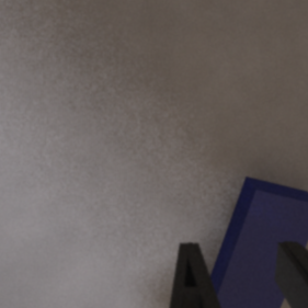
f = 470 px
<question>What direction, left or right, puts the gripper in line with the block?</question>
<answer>right</answer>
